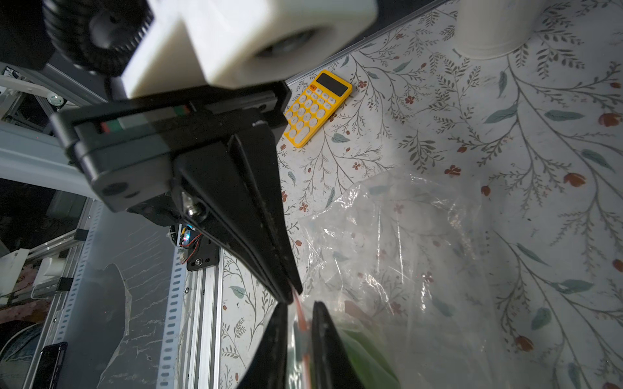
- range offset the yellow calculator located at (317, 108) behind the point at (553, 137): 15.2 centimetres
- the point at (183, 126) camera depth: 9.3 centimetres
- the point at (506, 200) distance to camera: 24.5 centimetres
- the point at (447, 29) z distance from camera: 35.5 centimetres
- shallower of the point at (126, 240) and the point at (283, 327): the point at (283, 327)
